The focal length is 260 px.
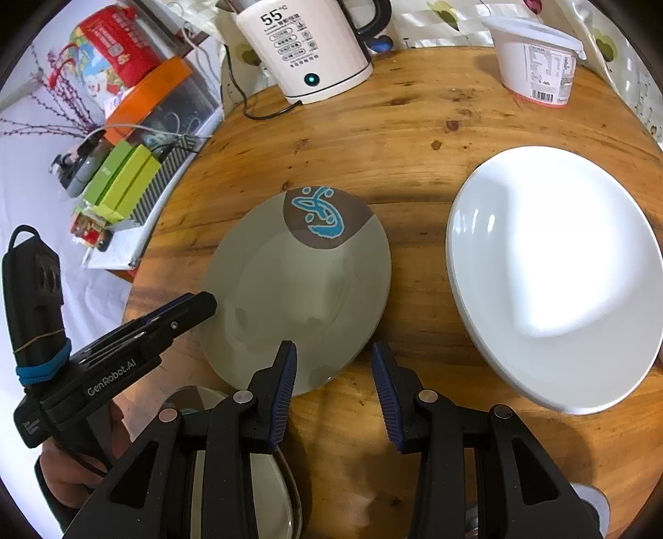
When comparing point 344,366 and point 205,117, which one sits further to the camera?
point 205,117

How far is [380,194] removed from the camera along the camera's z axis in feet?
0.58

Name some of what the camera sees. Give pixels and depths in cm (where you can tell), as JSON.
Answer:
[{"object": "large white plate", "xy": [551, 269]}, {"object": "grey plate", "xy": [298, 282], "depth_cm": 16.7}]

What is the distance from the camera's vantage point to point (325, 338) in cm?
13.9

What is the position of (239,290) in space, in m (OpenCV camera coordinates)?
(-0.069, 0.007, 0.185)

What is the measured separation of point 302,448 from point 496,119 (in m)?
0.30

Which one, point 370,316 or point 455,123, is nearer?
point 370,316

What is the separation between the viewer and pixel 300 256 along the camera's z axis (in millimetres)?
174

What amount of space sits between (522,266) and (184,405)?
0.22m

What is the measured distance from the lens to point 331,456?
0.12 meters

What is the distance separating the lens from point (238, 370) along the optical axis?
14.9cm

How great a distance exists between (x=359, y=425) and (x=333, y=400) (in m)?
0.02

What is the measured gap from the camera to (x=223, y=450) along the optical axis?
0.05 m

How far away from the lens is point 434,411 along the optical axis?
0.07 meters

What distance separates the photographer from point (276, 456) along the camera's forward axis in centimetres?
11.4

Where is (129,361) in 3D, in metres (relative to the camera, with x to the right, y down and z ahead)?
(-0.101, 0.040, 0.093)

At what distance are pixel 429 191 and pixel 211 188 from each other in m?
0.27

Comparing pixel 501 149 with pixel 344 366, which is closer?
pixel 344 366
